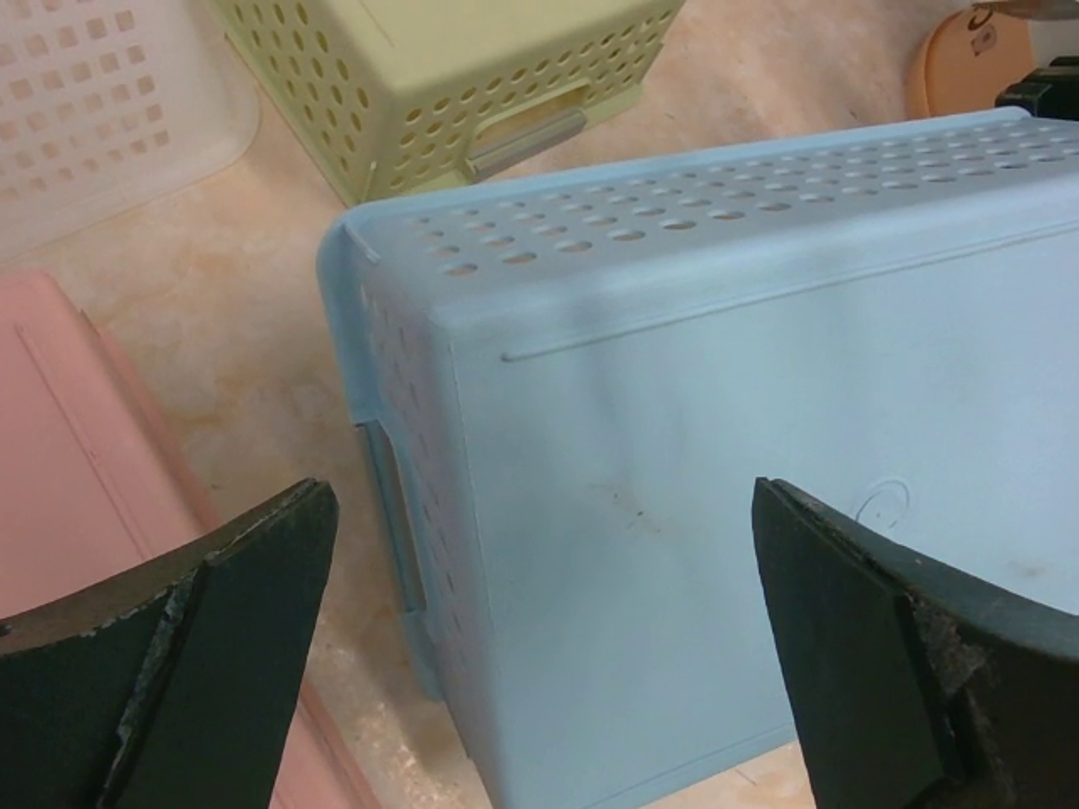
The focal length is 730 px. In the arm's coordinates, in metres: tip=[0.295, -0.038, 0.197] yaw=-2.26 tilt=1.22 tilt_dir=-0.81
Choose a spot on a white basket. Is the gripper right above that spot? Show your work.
White basket: at (21, 113)
Spot straight below the gripper: (497, 526)
Offset right in the image ≈ -0.160 m
Offset up in the image ≈ 0.155 m
Image right, in the arm's axes = (cos(yaw), sin(yaw)) = (cos(-2.26), sin(-2.26)) = (-0.636, -0.772)
Image up, in the arm's axes = (-sin(yaw), cos(yaw)) = (0.772, -0.636)
Move = offset right * image right + offset up * image up = -0.160 * (-0.636, -0.772) + 0.155 * (0.772, -0.636) = (0.221, 0.025) m
Goal = tip + move = (0.295, -0.038) + (0.221, 0.025) = (0.516, -0.013) m
Distance to move = sqrt(0.221^2 + 0.025^2) = 0.222 m
Lined up (within 0.02 m)? 0.222 >= 0.02, so no
